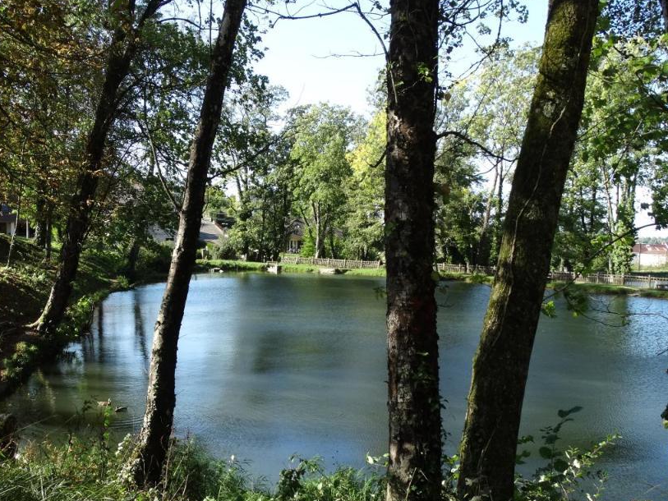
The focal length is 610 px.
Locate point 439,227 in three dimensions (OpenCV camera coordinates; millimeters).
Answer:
(740, -160, 4416)

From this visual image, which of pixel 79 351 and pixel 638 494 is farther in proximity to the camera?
pixel 79 351

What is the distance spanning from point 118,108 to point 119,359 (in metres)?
6.33

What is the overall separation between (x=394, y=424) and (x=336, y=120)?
5394 centimetres

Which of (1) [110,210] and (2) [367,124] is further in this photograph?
(2) [367,124]

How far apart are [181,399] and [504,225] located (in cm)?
917

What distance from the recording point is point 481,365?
13.9 feet

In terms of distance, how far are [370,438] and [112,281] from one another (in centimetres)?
2694

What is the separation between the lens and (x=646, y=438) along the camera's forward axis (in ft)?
34.9

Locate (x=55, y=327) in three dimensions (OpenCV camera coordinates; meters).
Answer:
(-7.12, 1.96, 14.78)

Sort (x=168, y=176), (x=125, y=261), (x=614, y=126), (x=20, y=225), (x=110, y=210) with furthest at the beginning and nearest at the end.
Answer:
(x=20, y=225)
(x=125, y=261)
(x=110, y=210)
(x=168, y=176)
(x=614, y=126)

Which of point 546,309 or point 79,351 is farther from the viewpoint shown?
point 79,351

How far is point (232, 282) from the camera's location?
142 ft

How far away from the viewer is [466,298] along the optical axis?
113 ft

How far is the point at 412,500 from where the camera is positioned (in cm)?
402

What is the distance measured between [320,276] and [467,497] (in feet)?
160

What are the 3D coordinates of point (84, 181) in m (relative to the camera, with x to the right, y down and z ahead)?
(-5.74, -1.60, 13.50)

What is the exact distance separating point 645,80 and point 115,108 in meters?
11.3

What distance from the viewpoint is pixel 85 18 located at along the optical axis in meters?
9.58

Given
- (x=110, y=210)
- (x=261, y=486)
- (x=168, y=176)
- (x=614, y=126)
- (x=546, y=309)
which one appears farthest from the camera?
(x=110, y=210)

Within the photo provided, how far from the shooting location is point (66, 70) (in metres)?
7.30

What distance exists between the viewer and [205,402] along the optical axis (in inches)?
456

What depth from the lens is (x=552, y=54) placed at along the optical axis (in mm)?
4299
